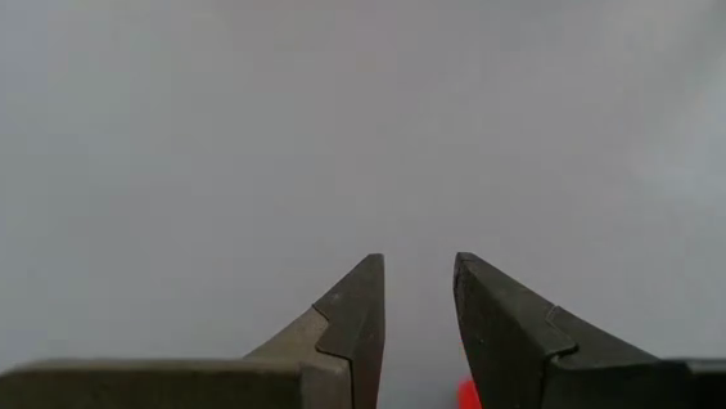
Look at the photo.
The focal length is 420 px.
Prompt: Depth check: is the spot at (530, 363) in front of the spot at (23, 34) from the camera's point of view?
[A] Yes
[B] No
Response: [A] Yes

Prompt: hey which is further back, the spot at (131, 270) or the spot at (325, 342)
[A] the spot at (325, 342)
[B] the spot at (131, 270)
Response: [B] the spot at (131, 270)

Prompt: Give me the range from the camera to the spot at (84, 54).
[A] 131 millimeters
[B] 313 millimeters
[C] 203 millimeters
[D] 85 millimeters
Response: [C] 203 millimeters

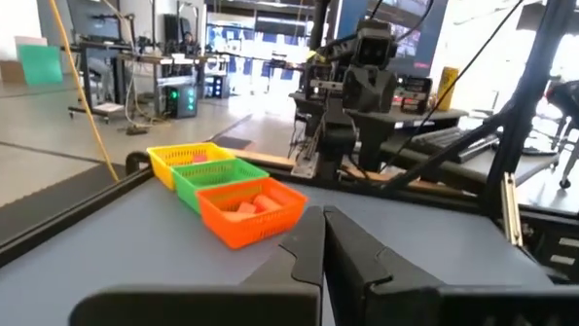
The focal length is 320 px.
Prompt: Depth check: is the spot at (110, 155) in front of the spot at (560, 45) from the camera's point of view?
[A] Yes
[B] No
Response: [B] No

Prompt: hey which is further back, the spot at (162, 88) or the spot at (54, 148)
[A] the spot at (162, 88)
[B] the spot at (54, 148)
Response: [A] the spot at (162, 88)

Prompt: Give me the range from the camera to the spot at (108, 180).
[A] 4663 millimeters
[B] 2530 millimeters
Response: [B] 2530 millimeters

